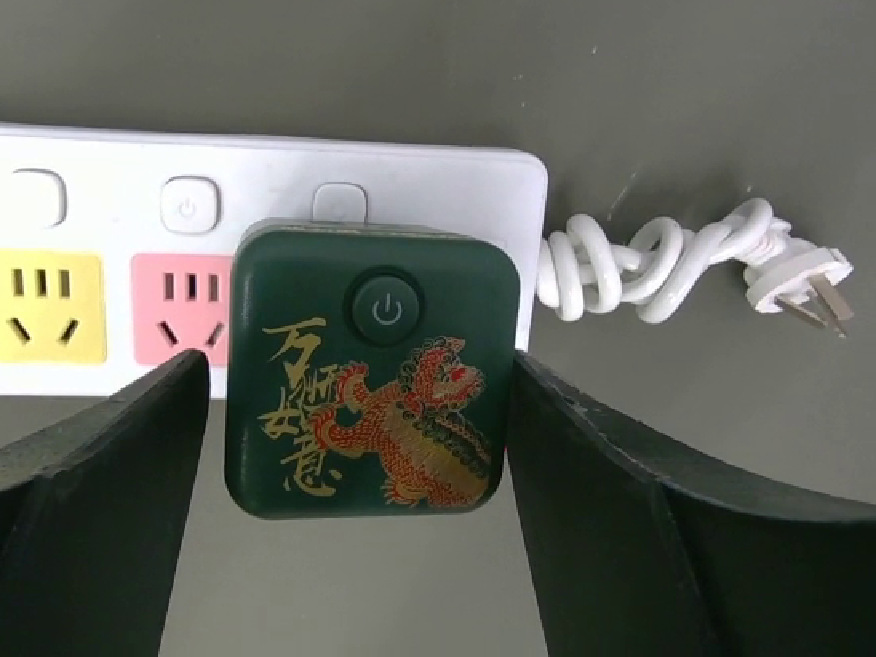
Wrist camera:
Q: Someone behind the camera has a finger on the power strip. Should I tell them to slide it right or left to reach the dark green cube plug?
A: right
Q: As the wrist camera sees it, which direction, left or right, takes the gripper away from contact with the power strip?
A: right
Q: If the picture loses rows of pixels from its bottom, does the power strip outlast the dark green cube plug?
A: yes
